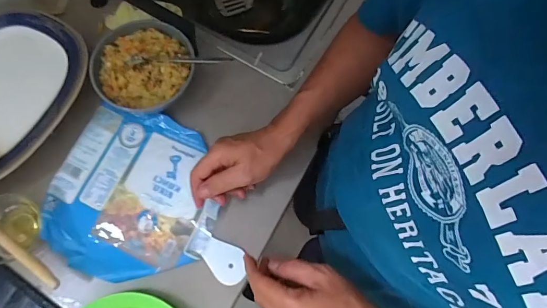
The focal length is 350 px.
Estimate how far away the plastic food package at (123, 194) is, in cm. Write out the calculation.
Edges: (117, 110), (117, 283)
Physical span ≈ 26.2 cm
Span in the image = 283 - 110 = 173 px
Depth = focal length × physical span / span in the image = 350 × 26.2 / 173 = 53.0 cm
